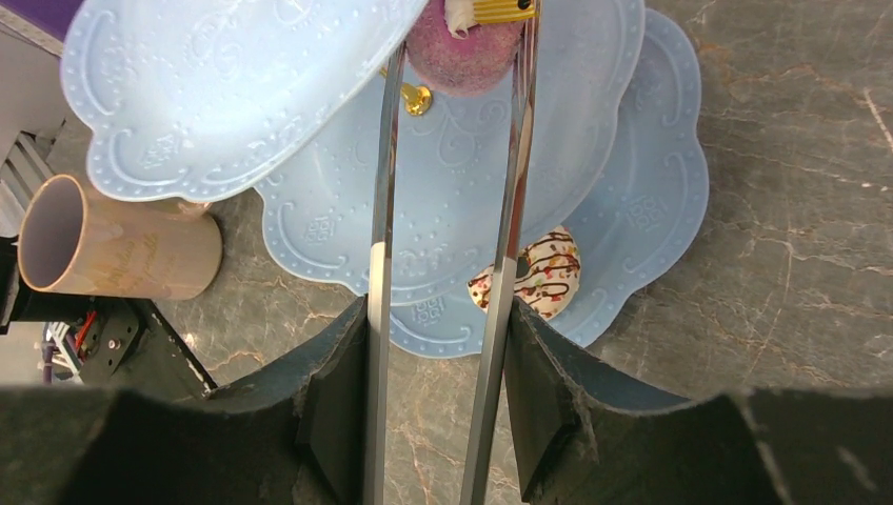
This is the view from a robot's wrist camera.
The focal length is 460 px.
the pink donut @ <460, 65> horizontal offset from tool tip: right: 0.7 cm
